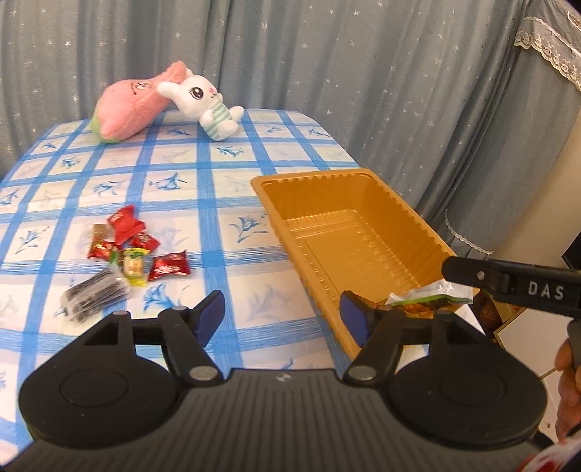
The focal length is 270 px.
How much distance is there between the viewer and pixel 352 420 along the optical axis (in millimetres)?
44

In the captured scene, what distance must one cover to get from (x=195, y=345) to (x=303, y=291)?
0.802 feet

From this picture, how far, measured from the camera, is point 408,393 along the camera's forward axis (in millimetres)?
49

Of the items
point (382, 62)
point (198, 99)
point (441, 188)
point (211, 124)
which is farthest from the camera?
point (441, 188)

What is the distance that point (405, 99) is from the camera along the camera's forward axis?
91.2 centimetres

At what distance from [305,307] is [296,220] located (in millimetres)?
146

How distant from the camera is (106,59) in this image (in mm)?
521

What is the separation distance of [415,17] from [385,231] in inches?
34.51

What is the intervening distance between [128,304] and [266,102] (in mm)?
706

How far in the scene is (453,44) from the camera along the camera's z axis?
2.345 feet

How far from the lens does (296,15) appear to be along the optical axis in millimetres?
611

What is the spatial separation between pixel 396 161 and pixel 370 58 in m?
0.51

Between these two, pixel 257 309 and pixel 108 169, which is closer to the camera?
pixel 257 309

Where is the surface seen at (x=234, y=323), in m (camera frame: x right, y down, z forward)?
(-0.050, 0.096, 0.265)

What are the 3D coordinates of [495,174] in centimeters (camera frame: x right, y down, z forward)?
(90.1, -23.7, 87.5)

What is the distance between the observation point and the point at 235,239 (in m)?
0.35

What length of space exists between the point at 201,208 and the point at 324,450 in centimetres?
37.7

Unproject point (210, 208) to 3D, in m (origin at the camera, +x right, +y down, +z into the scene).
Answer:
(-0.107, -0.031, 0.386)

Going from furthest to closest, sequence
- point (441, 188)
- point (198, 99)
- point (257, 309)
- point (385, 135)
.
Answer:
1. point (441, 188)
2. point (385, 135)
3. point (198, 99)
4. point (257, 309)

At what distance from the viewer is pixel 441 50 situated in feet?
2.44

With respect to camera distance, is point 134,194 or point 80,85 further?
point 80,85

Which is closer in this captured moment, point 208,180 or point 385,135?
point 208,180

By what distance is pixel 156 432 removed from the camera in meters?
0.04
